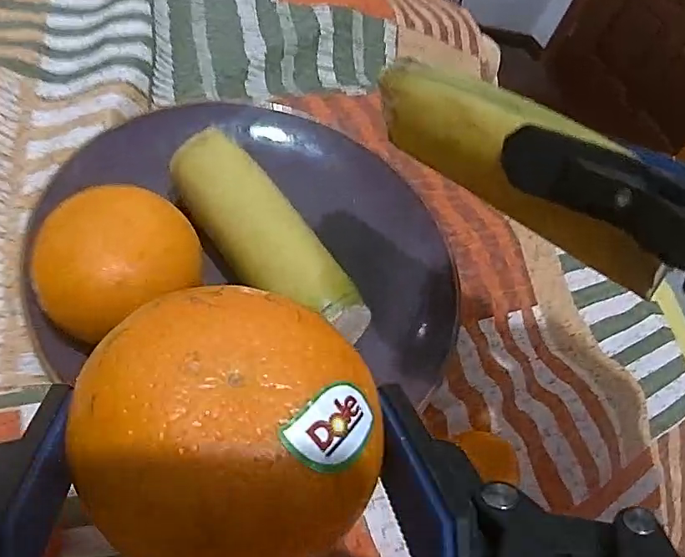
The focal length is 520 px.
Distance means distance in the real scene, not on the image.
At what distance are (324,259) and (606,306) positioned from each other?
21.3 centimetres

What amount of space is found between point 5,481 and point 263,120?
0.230m

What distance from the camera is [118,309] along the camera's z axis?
0.159 meters

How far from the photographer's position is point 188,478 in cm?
7.4

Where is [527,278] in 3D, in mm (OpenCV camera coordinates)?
(109, 0, 286)

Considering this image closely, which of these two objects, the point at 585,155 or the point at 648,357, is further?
the point at 648,357

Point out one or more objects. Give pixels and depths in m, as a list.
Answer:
- dark purple plate (403,223): 0.255 m
- smaller orange (115,261): 0.158 m
- large orange (224,441): 0.077 m
- Dole sticker (328,426): 0.085 m

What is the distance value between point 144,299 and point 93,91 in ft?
0.511

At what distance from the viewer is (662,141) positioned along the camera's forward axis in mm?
1642

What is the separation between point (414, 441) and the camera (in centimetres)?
9.4

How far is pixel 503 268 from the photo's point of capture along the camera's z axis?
279mm

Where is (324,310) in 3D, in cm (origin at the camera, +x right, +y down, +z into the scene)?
(-0.7, 1.2, 19.4)

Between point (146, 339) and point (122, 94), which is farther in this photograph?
point (122, 94)

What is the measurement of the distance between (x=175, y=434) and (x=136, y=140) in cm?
19.5

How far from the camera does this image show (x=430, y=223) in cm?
25.6

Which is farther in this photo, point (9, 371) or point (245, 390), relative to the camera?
point (9, 371)

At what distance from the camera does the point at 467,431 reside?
193mm

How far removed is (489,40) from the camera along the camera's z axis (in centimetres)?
51.2
